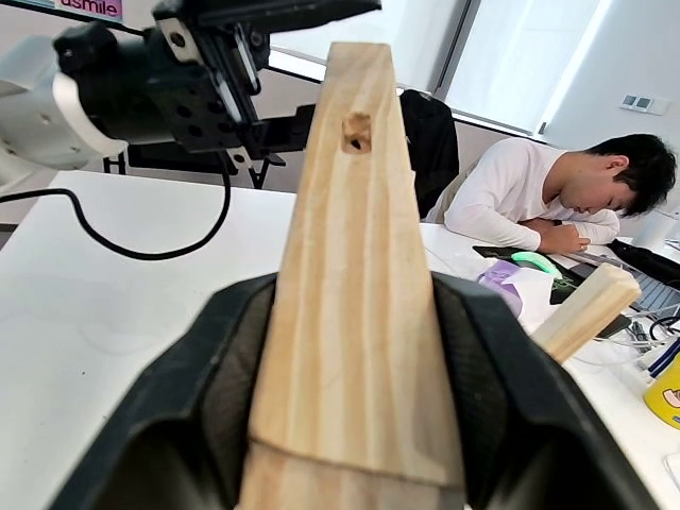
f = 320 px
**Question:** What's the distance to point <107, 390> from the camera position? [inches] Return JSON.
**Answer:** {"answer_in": 11.4}

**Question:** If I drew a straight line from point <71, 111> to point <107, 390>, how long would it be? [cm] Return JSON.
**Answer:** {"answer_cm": 24.2}

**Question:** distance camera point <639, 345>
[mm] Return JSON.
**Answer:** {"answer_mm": 649}

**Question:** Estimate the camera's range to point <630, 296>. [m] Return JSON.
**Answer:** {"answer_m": 0.198}

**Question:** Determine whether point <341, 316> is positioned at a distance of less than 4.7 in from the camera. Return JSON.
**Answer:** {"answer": true}

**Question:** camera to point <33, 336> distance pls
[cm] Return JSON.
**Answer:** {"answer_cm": 31.1}

